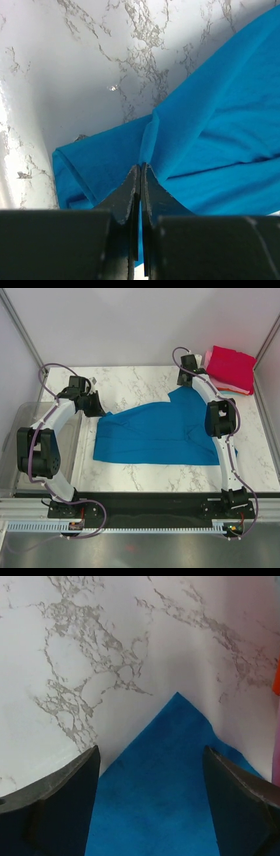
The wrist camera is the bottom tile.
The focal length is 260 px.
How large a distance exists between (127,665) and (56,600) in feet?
0.18

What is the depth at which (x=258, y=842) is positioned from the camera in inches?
2.73

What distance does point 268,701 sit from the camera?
149mm

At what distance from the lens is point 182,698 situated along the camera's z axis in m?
0.15

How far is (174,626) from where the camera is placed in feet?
0.49

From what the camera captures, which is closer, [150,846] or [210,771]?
[210,771]

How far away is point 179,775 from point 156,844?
0.04 meters

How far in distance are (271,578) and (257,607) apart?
1.8cm

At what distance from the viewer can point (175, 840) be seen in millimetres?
155

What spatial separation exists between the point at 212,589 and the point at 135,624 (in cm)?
4.9

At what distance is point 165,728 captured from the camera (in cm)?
15.2

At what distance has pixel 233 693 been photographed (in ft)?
0.49

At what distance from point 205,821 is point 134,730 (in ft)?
0.23

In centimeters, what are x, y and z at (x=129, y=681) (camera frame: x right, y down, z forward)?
(-0.6, -2.1, 15.2)

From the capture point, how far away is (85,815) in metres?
0.12

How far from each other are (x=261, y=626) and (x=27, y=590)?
13.7 cm

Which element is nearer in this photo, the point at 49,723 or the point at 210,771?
the point at 210,771

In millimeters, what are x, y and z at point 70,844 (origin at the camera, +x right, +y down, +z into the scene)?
(-27, 49, 99)

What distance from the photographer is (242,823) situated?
0.270 ft

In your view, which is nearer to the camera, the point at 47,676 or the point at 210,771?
the point at 210,771

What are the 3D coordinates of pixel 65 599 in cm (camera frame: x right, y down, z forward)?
(-4.3, -6.7, 15.0)
